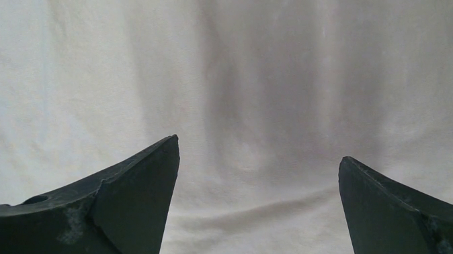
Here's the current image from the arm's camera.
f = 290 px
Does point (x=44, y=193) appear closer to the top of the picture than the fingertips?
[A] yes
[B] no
B
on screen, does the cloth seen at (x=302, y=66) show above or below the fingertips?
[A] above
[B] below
A
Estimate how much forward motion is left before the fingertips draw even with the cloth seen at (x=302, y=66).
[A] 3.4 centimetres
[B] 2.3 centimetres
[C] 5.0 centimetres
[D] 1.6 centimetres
C
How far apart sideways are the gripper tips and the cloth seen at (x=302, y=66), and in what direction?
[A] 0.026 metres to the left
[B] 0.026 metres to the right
B
